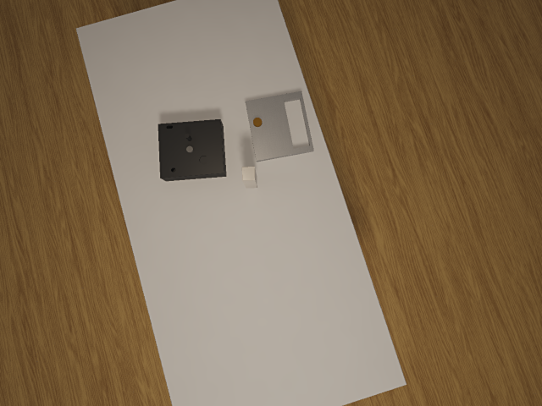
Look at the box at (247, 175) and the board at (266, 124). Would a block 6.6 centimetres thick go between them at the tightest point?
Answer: Nope
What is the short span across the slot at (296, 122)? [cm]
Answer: 4.7 centimetres
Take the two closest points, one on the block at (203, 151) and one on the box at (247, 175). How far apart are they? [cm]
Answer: 5.4 centimetres
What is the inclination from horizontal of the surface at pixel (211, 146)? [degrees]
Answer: 0°
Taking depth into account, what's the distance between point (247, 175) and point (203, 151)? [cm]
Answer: 16.3 centimetres
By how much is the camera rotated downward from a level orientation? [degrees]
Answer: 84°
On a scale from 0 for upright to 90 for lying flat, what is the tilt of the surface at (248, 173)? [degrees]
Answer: 90°
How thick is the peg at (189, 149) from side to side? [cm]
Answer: 1.7 centimetres
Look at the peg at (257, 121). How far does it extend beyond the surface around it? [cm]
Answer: 0.8 centimetres
